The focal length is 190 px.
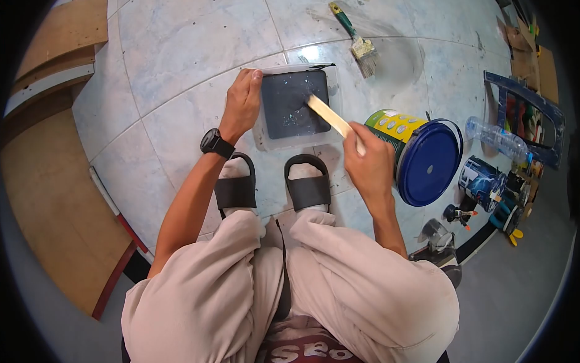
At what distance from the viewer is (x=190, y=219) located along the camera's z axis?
29.2 centimetres

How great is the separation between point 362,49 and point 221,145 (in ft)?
1.236

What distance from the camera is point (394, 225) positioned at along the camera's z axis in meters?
0.288

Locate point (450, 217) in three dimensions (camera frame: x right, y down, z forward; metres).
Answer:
(0.731, 0.166, 0.629)

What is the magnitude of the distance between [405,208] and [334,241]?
46.4cm

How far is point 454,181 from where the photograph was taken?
58.6 cm

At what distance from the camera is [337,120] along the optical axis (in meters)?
0.331

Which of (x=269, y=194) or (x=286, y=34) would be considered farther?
(x=269, y=194)

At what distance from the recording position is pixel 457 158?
30.1cm

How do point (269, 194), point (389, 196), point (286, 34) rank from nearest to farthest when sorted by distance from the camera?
point (389, 196) → point (286, 34) → point (269, 194)

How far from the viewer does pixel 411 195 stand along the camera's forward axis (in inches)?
12.68

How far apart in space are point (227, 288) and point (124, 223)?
2.013ft

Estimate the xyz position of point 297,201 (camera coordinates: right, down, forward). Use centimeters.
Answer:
(1.9, 4.8, 47.1)

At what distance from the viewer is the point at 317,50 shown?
0.354 meters

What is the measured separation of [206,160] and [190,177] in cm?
4.4

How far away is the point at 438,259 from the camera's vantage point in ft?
2.086

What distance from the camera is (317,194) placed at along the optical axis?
0.463 meters

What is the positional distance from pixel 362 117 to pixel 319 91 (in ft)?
0.449

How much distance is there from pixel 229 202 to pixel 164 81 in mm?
343

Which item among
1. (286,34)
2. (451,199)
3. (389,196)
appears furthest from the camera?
(451,199)

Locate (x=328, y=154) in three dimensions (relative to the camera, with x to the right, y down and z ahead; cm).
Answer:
(9.9, -6.9, 48.5)

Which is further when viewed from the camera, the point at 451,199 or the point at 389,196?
the point at 451,199

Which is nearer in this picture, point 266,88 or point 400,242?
point 400,242
